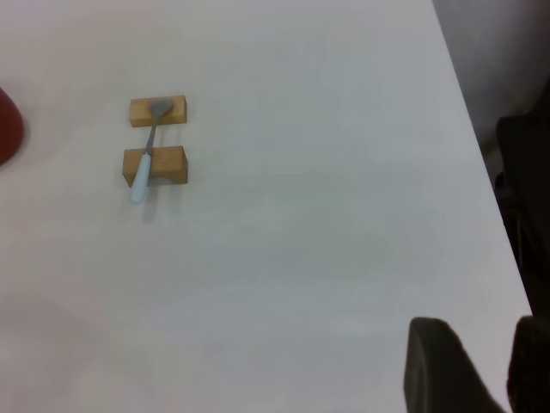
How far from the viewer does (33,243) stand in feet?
1.71

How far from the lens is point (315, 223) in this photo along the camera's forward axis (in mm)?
524

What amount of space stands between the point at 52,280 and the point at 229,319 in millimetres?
173

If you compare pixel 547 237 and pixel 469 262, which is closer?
pixel 469 262

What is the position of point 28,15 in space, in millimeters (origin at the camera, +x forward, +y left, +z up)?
(683, 313, 254)

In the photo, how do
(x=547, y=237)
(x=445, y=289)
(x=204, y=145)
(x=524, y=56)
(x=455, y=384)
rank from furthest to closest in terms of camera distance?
1. (x=524, y=56)
2. (x=547, y=237)
3. (x=204, y=145)
4. (x=445, y=289)
5. (x=455, y=384)

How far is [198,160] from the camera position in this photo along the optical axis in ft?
1.85

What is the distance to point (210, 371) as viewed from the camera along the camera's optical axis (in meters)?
0.46

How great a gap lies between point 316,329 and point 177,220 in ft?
0.58

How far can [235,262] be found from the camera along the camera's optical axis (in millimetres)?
505

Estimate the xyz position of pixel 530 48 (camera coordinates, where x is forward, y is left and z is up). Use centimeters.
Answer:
(88.4, -43.6, 27.3)

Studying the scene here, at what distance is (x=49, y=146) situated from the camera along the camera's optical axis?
0.58m

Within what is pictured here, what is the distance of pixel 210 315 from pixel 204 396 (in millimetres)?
70

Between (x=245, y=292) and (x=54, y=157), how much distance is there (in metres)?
0.26

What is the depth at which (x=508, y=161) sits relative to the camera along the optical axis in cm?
79.9

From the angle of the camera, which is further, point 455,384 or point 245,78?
point 245,78

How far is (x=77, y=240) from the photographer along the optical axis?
0.52 m

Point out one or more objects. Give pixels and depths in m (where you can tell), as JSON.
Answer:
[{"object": "red cup", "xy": [8, 125]}, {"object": "blue spoon", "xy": [143, 163], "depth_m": 0.520}]
